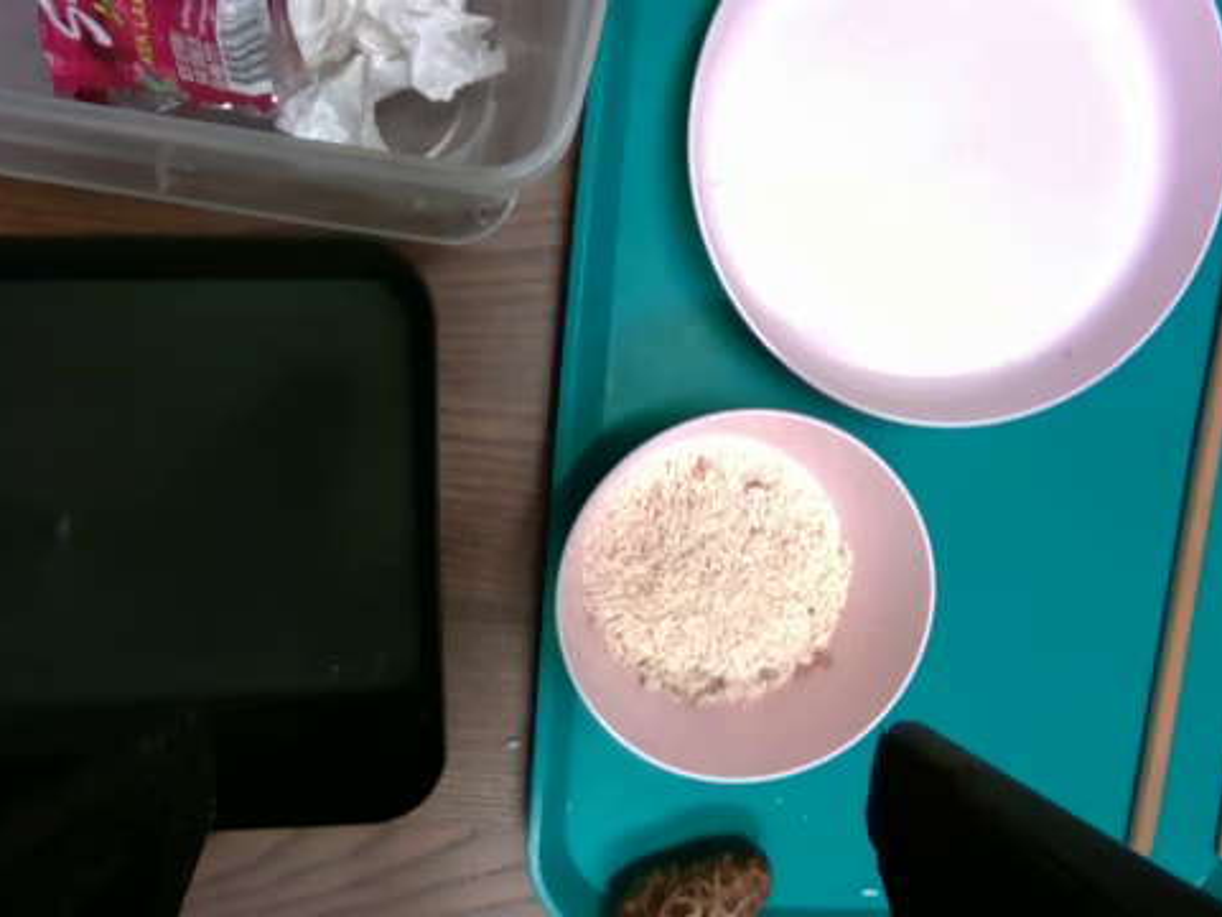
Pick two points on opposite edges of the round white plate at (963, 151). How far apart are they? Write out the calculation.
Physical span ≈ 17.8 cm
Opposite edges: (698, 212), (1218, 212)
Span in the image = 1218 - 698 = 520 px
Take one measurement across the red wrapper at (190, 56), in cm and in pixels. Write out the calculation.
Physical span ≈ 6.5 cm
Opposite edges: (47, 56), (299, 56)
Span in the image = 299 - 47 = 252 px
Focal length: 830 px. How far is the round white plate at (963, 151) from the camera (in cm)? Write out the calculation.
Distance from the camera = focal length × physical span / span in the image = 830 × 17.8 / 520 = 28.4 cm
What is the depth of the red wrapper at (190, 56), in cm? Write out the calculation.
Distance from the camera = focal length × physical span / span in the image = 830 × 6.5 / 252 = 21.4 cm
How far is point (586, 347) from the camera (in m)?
0.284
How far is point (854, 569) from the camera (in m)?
0.292
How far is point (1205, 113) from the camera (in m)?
0.274
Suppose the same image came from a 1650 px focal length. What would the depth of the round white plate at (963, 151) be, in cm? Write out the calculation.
Distance from the camera = focal length × physical span / span in the image = 1650 × 17.8 / 520 = 56.5 cm
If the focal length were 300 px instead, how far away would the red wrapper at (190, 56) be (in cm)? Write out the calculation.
Distance from the camera = focal length × physical span / span in the image = 300 × 6.5 / 252 = 7.7 cm
